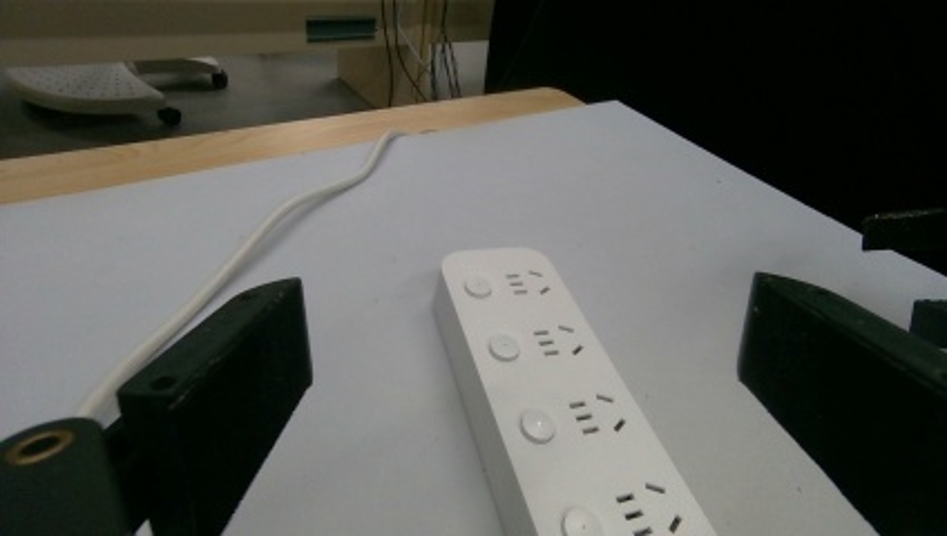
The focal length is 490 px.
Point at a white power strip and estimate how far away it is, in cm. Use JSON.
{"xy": [584, 476], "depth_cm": 18.3}
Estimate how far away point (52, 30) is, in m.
1.01
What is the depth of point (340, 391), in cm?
22.7
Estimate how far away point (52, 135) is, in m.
1.35
